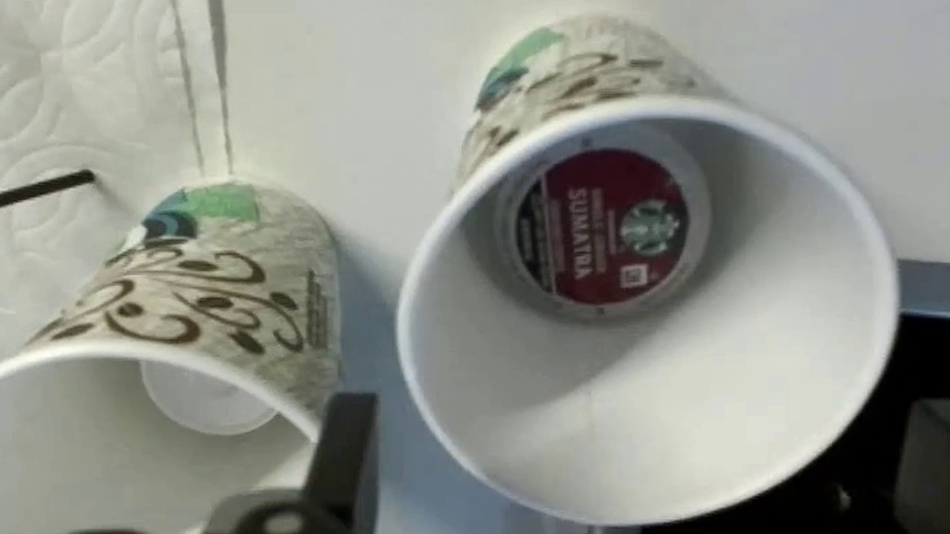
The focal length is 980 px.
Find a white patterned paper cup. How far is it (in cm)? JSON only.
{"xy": [741, 379], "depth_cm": 21.5}
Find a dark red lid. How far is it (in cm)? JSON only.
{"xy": [608, 223], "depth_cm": 23.1}
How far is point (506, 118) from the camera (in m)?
0.20
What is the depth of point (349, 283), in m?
0.30
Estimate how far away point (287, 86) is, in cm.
26.9
